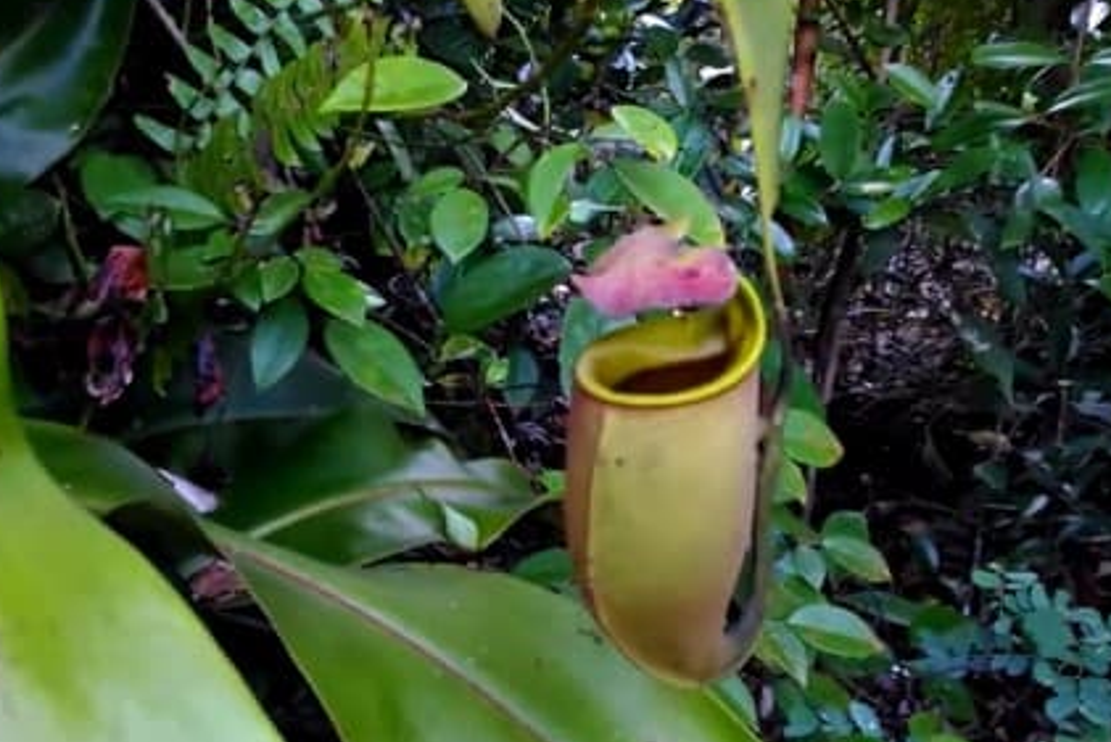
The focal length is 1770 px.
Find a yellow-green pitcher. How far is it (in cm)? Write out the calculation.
Pixel: (674, 487)
Edges: (668, 677), (679, 318)
Apparent size = sqrt((679 - 668)^2 + (677 - 318)^2) = 359 px
Physical size ≈ 12.3 cm
Depth = focal length * physical size / apparent size = 1770 * 12.3 / 359 = 60.6 cm
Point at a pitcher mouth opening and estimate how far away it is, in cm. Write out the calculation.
Pixel: (676, 355)
Edges: (579, 386), (763, 323)
Apparent size = sqrt((763 - 579)^2 + (386 - 323)^2) = 194 px
Physical size ≈ 7.3 cm
Depth = focal length * physical size / apparent size = 1770 * 7.3 / 194 = 66.6 cm
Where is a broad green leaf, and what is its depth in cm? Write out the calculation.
Pixel: (370, 492)
Edges: (225, 489), (550, 497)
Apparent size = sqrt((550 - 225)^2 + (497 - 489)^2) = 325 px
Physical size ≈ 17.5 cm
Depth = focal length * physical size / apparent size = 1770 * 17.5 / 325 = 95.3 cm
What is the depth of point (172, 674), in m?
0.544
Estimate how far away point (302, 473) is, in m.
0.957
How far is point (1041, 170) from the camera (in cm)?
112.1
